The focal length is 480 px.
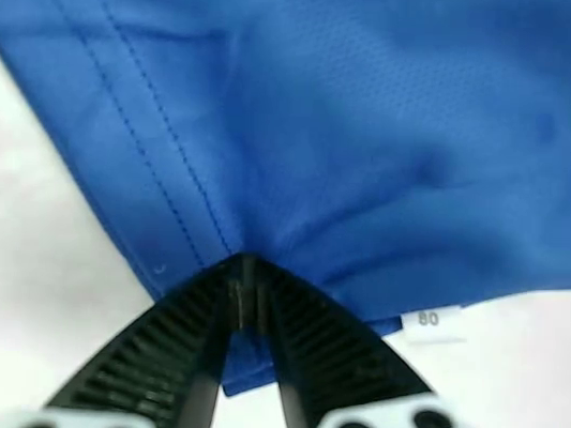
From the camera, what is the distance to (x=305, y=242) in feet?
0.411

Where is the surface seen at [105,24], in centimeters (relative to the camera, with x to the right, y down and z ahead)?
(-3.9, -4.1, 10.4)

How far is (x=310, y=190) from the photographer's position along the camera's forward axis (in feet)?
0.396

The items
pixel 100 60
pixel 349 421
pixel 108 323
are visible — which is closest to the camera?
pixel 349 421

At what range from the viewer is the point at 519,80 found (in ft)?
0.384

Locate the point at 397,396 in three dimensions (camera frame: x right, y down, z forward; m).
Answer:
(0.019, 0.031, 0.084)

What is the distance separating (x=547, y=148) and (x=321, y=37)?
2.53 inches

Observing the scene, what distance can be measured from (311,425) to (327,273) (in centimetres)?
5.3

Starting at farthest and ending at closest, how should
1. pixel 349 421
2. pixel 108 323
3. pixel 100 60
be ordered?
pixel 108 323
pixel 100 60
pixel 349 421

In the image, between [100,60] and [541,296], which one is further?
[541,296]

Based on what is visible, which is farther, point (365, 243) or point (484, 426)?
point (484, 426)

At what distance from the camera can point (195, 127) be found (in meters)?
0.115

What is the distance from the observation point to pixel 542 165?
12.4 cm

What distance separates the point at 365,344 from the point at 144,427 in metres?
0.043

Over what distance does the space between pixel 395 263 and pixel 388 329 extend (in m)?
0.019

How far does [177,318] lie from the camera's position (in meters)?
0.102

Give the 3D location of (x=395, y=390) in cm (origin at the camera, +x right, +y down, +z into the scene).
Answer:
(1.9, 3.0, 8.5)

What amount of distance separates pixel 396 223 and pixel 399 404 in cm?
5.6

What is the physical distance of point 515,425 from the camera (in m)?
0.146

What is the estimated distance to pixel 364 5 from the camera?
0.352 feet

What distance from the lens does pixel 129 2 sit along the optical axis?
103 millimetres

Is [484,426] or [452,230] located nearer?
[452,230]

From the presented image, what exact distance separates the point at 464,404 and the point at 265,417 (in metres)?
0.058
